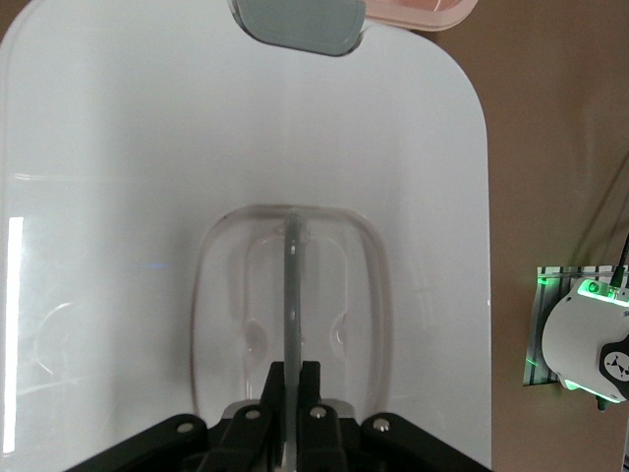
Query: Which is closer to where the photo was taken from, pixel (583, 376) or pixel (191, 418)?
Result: Pixel (191, 418)
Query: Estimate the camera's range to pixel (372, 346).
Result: 195 mm
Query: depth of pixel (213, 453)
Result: 92 mm
